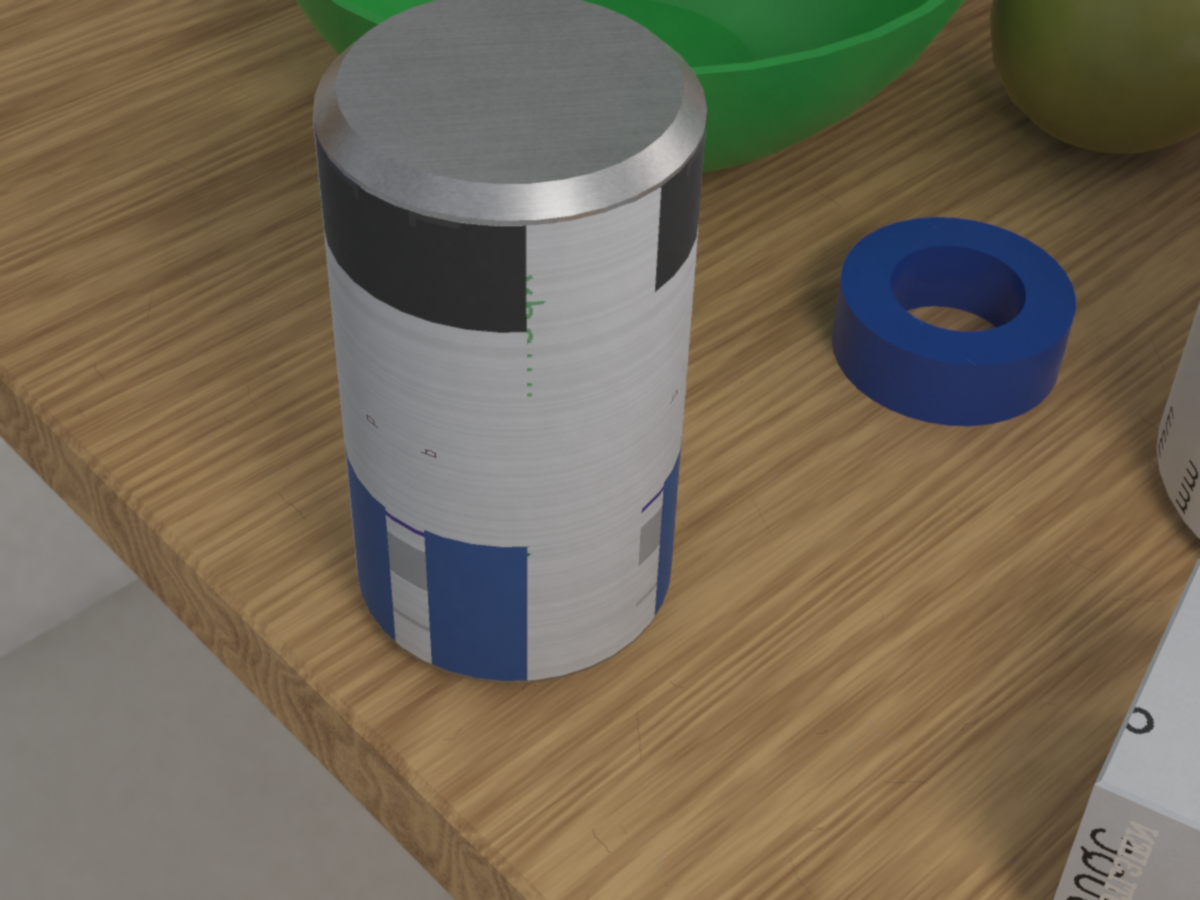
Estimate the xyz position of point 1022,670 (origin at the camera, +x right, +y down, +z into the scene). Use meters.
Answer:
(0.086, 0.045, 0.377)

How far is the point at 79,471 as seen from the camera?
423mm

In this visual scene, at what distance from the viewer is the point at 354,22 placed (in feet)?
1.423

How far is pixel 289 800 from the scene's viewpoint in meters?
1.390

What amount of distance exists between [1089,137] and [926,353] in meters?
0.109

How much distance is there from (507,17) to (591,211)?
0.172 feet

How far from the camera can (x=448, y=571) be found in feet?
1.136

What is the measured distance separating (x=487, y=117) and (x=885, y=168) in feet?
0.739

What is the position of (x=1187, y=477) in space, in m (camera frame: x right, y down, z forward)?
(0.126, 0.006, 0.397)

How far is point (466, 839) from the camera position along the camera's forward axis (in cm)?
34.7

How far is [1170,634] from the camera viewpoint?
323 mm

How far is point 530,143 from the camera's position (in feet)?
0.969

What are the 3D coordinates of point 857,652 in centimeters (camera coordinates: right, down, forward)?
(5.3, 4.2, 38.0)

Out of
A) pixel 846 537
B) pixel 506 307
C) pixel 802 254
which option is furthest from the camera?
pixel 802 254

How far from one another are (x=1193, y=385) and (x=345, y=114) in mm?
194

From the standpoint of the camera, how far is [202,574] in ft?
1.287

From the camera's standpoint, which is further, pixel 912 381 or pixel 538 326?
pixel 912 381

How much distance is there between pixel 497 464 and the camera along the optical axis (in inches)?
12.75

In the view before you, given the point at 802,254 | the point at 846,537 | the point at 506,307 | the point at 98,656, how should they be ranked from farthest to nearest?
1. the point at 98,656
2. the point at 802,254
3. the point at 846,537
4. the point at 506,307

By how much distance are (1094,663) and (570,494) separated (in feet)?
0.401

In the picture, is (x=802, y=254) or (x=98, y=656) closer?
(x=802, y=254)

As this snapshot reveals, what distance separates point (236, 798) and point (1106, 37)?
107.1 cm

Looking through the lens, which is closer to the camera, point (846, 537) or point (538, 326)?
point (538, 326)
